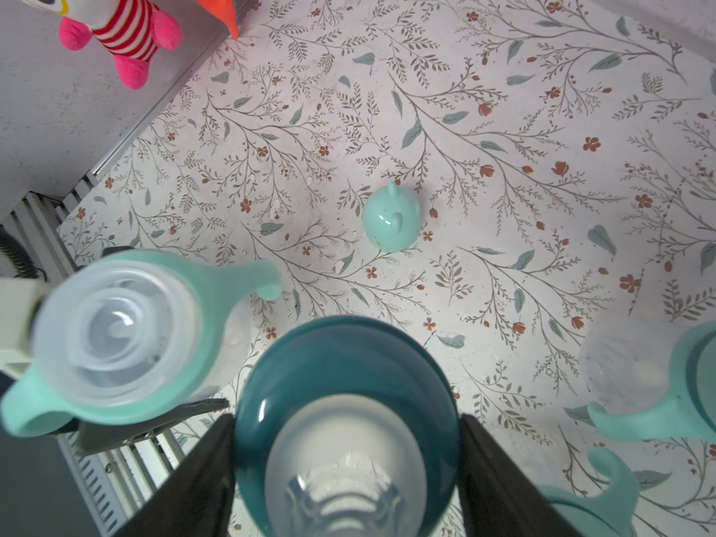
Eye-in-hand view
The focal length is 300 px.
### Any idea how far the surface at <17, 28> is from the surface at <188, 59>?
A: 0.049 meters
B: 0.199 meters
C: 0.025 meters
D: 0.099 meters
B

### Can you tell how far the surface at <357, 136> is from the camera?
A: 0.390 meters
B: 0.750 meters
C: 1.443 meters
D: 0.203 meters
A

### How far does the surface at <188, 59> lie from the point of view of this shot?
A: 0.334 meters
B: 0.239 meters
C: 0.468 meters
C

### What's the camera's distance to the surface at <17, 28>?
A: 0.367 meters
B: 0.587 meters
A

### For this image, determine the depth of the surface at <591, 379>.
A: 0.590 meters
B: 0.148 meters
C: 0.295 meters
C

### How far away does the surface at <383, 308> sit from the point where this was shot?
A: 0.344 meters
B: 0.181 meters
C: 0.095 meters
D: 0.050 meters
A

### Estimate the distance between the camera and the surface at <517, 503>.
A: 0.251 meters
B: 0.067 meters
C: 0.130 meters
B

